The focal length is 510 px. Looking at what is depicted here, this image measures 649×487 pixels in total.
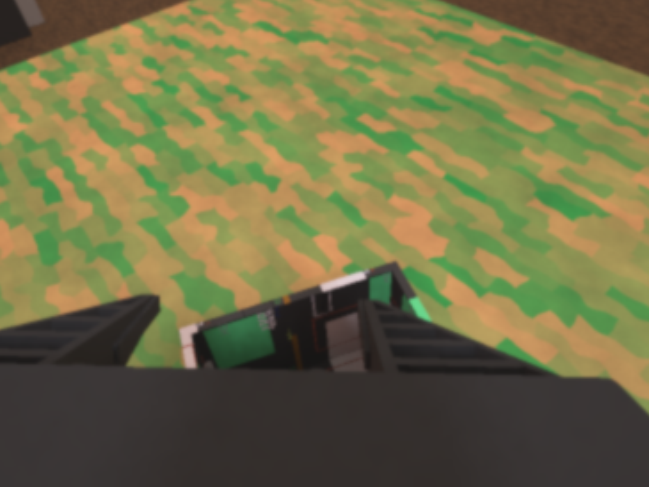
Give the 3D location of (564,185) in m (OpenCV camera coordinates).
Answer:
(0.202, -0.049, 0.424)

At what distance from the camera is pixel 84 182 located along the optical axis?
46.2 cm

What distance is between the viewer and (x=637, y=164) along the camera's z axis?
17.18 inches

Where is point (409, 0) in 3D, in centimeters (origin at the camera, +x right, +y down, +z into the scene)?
(11.7, -33.0, 67.7)

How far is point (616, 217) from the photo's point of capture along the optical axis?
39.7 cm

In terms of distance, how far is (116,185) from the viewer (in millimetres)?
456

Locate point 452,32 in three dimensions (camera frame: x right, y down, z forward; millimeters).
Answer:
(157, -258, 611)

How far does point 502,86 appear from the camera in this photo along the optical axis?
1.732ft

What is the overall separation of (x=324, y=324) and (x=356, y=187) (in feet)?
0.568

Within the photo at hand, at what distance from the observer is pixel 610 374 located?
313mm

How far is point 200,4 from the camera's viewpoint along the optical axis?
70.7 centimetres

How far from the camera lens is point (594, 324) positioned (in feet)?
1.103

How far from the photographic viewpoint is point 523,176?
434 mm
